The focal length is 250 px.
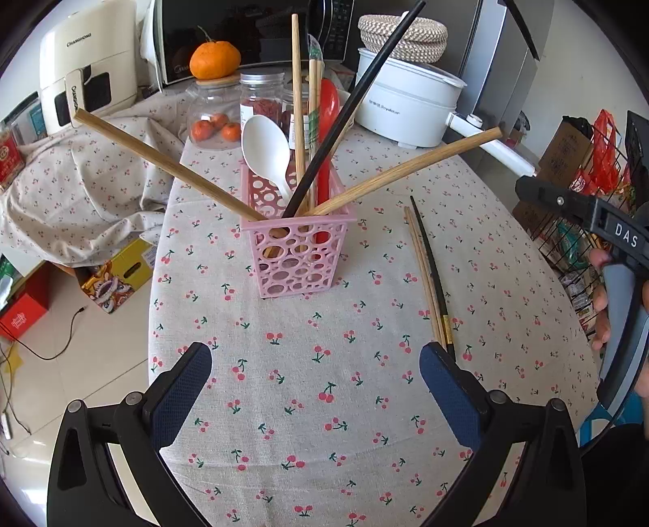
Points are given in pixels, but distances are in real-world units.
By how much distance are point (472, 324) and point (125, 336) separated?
27.49 inches

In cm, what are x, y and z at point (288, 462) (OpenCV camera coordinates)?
(-2.3, 14.7, 15.1)

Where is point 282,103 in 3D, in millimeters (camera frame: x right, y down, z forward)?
(-48, -234, 281)

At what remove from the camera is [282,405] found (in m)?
0.179

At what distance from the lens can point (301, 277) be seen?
0.713 ft

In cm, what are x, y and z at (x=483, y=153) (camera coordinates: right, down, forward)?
(69.2, -50.1, 77.7)

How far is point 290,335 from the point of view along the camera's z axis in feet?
0.705

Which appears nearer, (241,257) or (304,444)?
(304,444)

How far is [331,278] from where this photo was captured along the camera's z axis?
0.227m

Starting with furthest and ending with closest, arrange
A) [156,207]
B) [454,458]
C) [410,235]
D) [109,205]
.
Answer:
[156,207]
[109,205]
[410,235]
[454,458]

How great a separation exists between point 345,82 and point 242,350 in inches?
31.36

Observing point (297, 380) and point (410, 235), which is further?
point (410, 235)

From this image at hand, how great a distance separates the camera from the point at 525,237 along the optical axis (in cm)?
34.2

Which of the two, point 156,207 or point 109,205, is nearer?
point 109,205

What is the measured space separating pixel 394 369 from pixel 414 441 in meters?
0.071

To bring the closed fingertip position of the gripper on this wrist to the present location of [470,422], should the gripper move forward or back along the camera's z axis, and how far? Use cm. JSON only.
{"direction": "back", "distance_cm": 7.2}

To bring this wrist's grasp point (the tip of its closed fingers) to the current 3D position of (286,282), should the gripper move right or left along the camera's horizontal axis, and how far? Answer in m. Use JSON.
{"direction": "left", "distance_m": 0.027}

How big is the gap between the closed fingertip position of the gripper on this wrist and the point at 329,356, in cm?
8.7

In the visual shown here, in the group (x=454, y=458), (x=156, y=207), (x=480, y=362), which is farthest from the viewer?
(x=156, y=207)

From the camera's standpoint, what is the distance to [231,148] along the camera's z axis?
371 millimetres

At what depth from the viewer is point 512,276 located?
285 millimetres

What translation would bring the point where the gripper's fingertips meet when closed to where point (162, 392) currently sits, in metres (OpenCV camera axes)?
(-0.053, 0.006, -0.064)

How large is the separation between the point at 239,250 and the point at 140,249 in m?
0.408

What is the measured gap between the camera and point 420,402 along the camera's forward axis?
7.39 inches

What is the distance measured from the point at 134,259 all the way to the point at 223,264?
417 millimetres

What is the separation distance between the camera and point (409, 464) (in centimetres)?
15.4

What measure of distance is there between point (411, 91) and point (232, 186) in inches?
13.88
